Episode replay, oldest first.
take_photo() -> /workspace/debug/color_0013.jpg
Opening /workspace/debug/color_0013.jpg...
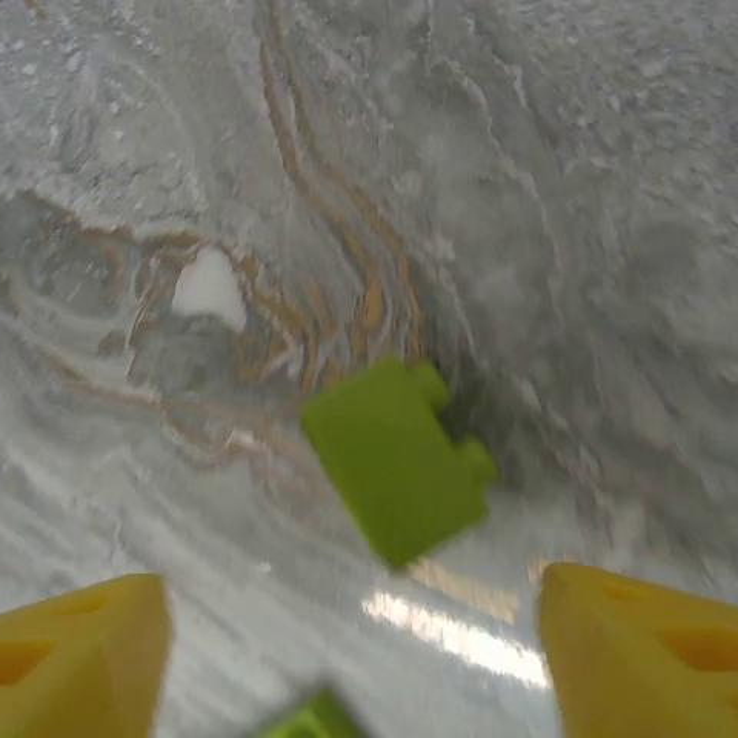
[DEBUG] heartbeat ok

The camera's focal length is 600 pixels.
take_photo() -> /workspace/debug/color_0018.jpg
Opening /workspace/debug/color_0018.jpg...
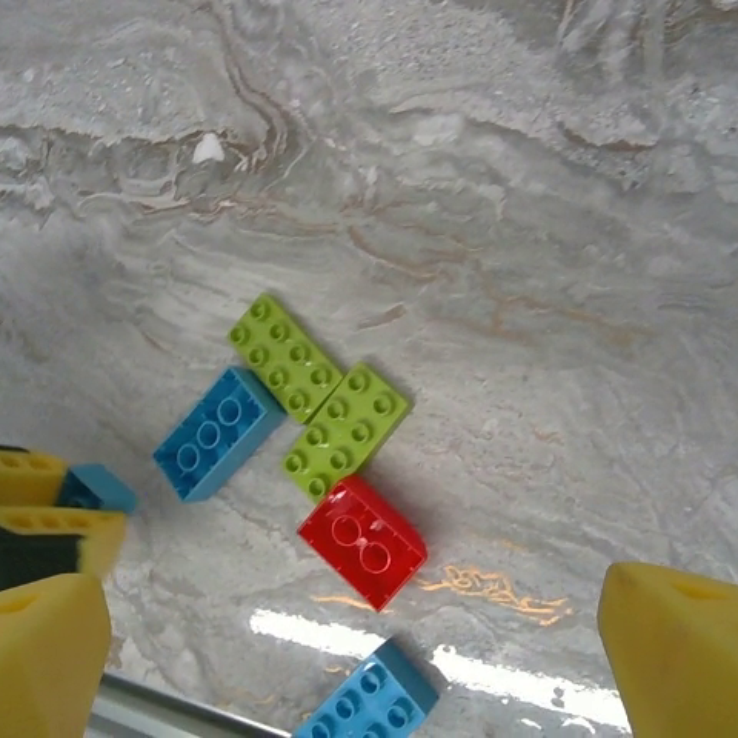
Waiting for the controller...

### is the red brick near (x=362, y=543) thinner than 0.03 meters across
No

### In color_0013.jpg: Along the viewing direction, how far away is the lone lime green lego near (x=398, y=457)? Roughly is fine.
Around 0.11 meters.

